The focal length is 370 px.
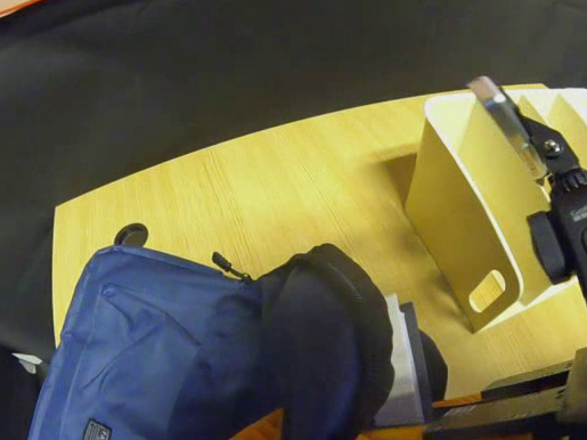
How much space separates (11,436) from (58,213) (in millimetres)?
421

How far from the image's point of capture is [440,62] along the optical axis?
0.57m

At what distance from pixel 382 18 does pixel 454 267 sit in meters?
0.41

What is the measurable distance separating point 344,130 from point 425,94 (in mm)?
211

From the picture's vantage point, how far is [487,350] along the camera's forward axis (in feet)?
1.18

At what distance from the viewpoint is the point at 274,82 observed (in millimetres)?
519

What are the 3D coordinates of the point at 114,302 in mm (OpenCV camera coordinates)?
(-172, 85, 311)

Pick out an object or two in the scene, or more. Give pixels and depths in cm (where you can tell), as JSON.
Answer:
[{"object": "book", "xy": [404, 372]}, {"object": "bag", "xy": [152, 372], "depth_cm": 28.6}, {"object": "table", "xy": [267, 189], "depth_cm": 53.2}, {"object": "shelf", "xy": [471, 196], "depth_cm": 27.9}]

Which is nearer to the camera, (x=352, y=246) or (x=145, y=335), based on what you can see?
(x=145, y=335)

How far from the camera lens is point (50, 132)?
40.7cm

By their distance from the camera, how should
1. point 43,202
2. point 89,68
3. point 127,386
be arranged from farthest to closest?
point 43,202 → point 89,68 → point 127,386

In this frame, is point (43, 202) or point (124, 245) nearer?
point (124, 245)

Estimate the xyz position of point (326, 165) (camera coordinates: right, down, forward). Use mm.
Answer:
(51, -96, 557)

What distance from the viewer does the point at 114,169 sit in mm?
530

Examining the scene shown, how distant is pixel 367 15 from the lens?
449 mm

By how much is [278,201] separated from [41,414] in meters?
0.42

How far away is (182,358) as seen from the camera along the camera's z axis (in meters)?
0.30

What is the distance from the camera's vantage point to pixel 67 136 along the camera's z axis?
429 mm
